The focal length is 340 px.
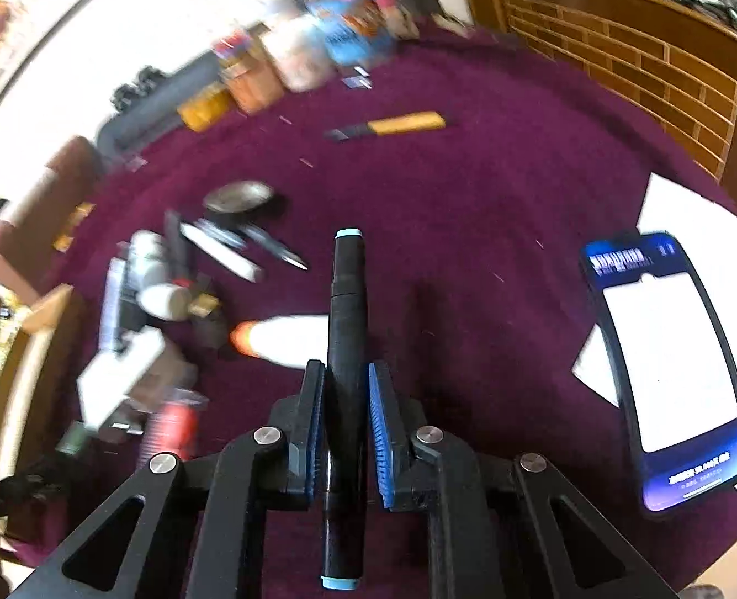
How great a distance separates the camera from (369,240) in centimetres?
22.1

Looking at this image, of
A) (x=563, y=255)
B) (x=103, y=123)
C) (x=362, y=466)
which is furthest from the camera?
(x=103, y=123)

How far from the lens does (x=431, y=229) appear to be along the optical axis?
0.209m

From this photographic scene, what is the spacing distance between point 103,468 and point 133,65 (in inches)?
75.99

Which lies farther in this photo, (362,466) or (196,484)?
(362,466)

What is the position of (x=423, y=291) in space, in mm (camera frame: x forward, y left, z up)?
(186, -31, 5)

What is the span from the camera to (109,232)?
40.8 centimetres

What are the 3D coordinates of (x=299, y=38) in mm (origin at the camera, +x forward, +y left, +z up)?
(390, 96, 390)

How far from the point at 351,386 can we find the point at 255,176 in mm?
284

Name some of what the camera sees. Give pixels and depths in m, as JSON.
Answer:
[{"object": "black marker", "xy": [345, 350], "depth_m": 0.123}, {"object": "maroon cloth", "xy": [486, 206], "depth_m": 0.206}]

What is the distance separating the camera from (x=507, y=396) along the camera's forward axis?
0.461 ft

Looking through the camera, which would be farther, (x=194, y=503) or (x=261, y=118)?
(x=261, y=118)

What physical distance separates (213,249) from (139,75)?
1.682 metres

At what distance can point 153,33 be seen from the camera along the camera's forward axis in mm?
1041

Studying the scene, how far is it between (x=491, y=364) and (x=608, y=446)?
7.1 cm

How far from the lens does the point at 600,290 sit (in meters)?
0.140

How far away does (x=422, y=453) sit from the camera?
7.6 cm

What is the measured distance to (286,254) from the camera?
0.227 metres
